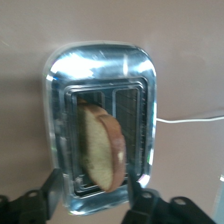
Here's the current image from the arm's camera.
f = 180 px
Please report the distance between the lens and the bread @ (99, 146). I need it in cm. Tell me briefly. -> Somewhere near 22.0 centimetres.
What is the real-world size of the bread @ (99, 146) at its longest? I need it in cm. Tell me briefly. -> My estimate is 10.9 centimetres.
